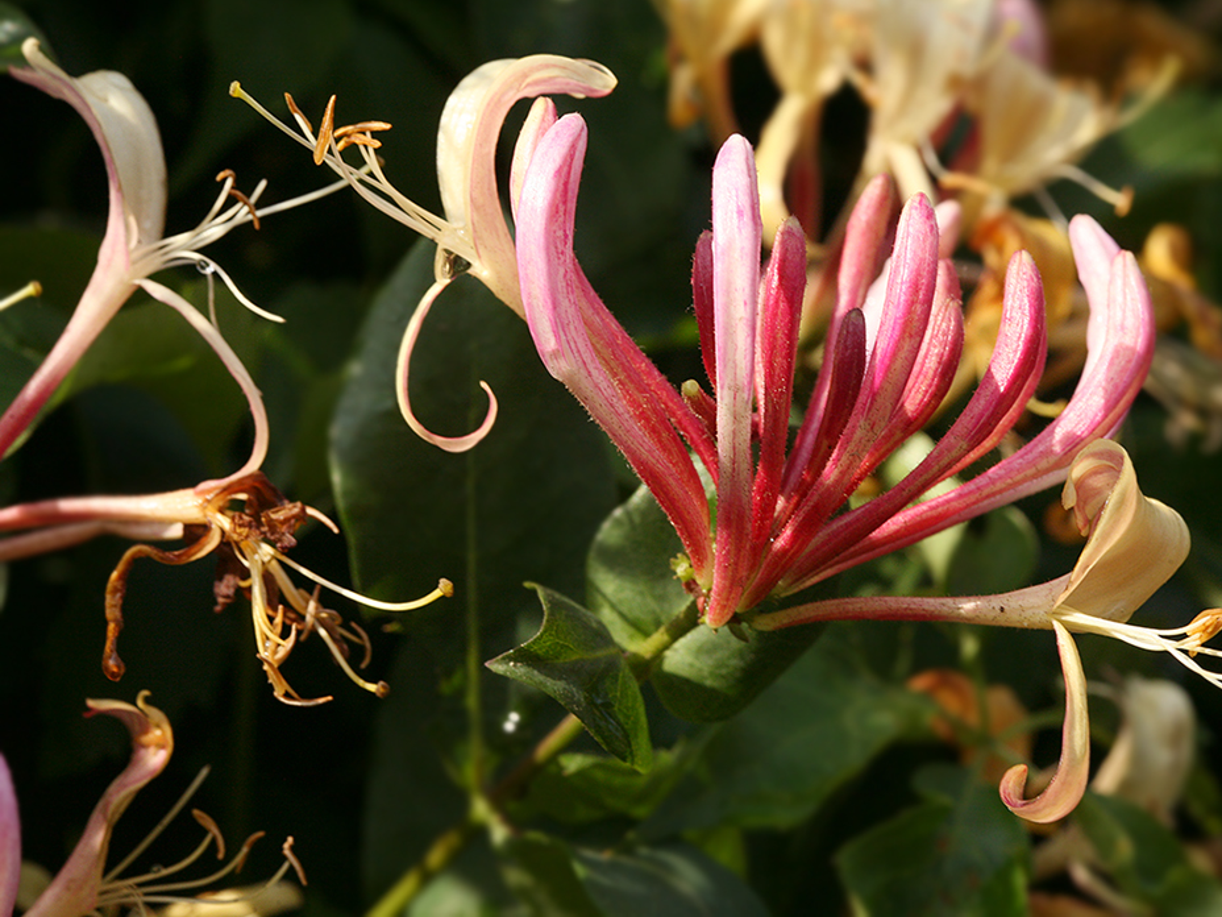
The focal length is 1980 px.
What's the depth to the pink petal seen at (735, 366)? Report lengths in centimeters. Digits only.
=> 15.1
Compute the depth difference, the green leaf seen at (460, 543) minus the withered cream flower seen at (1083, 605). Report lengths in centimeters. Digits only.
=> 3.8
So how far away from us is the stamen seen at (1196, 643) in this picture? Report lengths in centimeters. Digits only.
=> 16.0
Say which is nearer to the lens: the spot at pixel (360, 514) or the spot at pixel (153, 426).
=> spot at pixel (360, 514)
